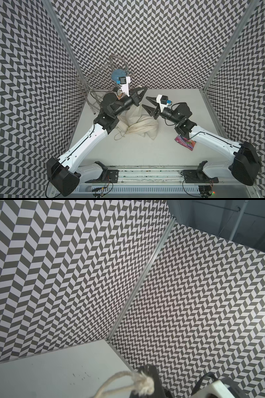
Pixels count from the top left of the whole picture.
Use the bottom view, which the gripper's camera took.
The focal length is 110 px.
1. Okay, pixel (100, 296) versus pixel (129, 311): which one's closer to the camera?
Pixel (100, 296)
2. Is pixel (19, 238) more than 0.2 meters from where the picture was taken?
Yep
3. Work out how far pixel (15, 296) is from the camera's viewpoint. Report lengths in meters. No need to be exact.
About 0.38 meters
